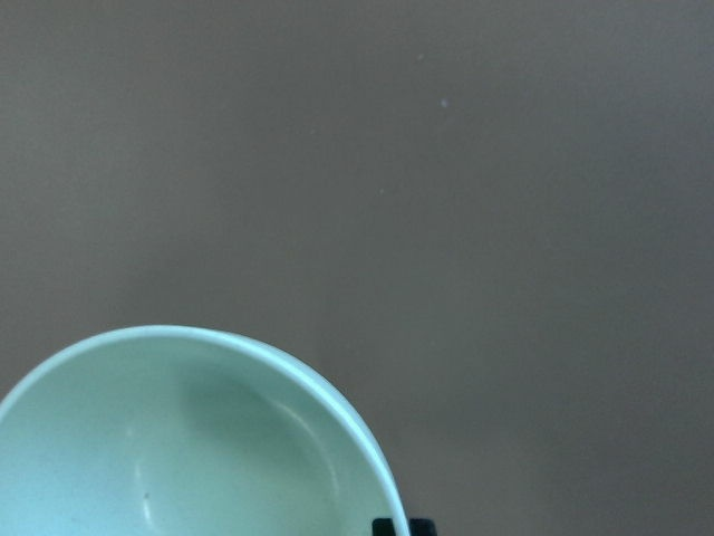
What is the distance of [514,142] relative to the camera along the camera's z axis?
0.638 ft

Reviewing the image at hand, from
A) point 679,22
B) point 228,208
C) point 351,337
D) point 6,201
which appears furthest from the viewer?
point 6,201

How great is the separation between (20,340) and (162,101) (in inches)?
6.44

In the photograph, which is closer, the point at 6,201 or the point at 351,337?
the point at 351,337

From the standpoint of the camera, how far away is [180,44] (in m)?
0.249

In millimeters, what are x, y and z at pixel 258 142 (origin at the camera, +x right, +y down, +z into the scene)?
(-46, -56, 235)

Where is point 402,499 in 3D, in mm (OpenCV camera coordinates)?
(18, 97, 214)

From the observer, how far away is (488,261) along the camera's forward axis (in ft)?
0.652

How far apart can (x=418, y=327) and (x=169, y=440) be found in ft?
0.342

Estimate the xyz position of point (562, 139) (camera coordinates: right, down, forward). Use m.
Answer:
(0.075, -0.047, 0.189)

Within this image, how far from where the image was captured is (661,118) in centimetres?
17.8

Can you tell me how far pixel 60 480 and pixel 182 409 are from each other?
4.5cm

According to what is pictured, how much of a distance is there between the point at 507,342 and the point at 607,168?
7.3 cm

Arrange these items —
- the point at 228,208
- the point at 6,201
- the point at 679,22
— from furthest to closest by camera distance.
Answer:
the point at 6,201, the point at 228,208, the point at 679,22

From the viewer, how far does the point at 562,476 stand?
191 millimetres

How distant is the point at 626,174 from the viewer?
0.182m

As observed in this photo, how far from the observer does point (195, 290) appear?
249mm

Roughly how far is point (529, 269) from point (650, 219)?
0.044 m

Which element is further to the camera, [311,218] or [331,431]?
[311,218]

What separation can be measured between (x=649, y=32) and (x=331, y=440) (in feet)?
0.603

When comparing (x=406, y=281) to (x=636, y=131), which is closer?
(x=636, y=131)

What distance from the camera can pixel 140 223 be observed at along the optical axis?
0.857 feet

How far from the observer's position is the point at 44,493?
0.175m
